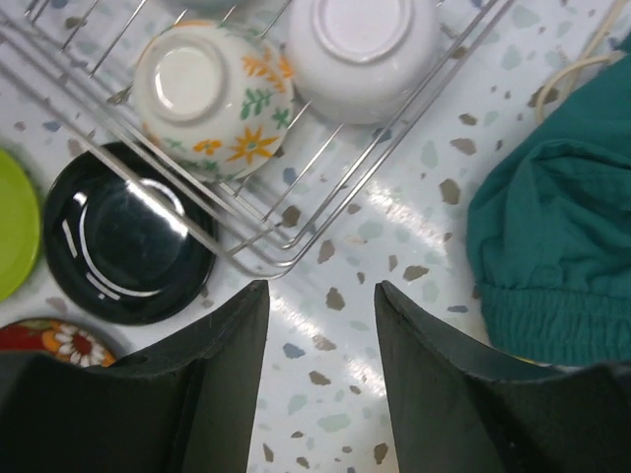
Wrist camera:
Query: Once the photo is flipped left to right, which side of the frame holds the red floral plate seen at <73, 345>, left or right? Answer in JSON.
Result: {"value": "right"}
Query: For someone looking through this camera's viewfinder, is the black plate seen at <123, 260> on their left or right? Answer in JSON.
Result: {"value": "left"}
